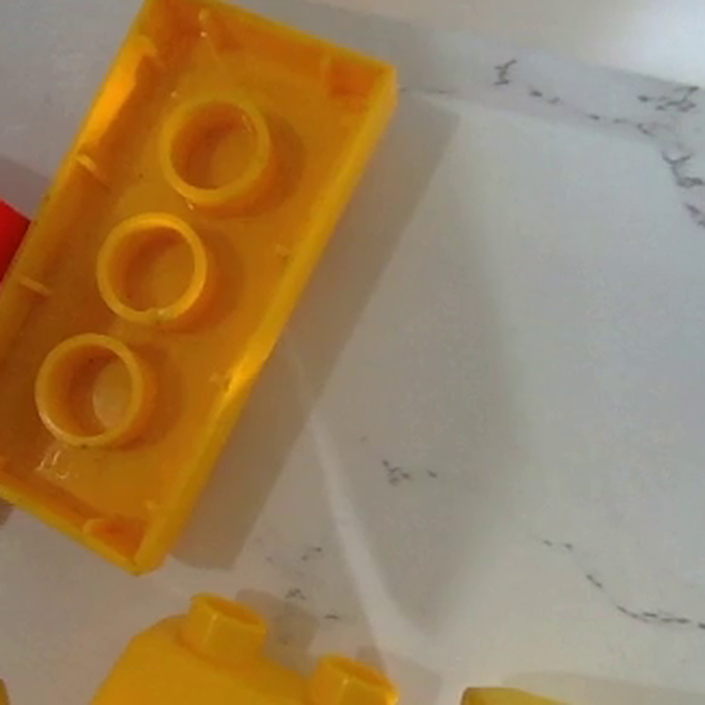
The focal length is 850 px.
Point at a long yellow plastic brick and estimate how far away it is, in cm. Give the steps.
Location: (204, 182)
Endpoints: (37, 512), (284, 26)
Span in the image = √((284 - 37)² + (512 - 26)²) = 545 px
Actual span ≈ 6.2 cm
Depth = focal length · actual span / span in the image = 850 · 6.2 / 545 = 9.7 cm
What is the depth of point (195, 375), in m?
0.098
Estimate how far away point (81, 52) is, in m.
0.117
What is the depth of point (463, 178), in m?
0.105
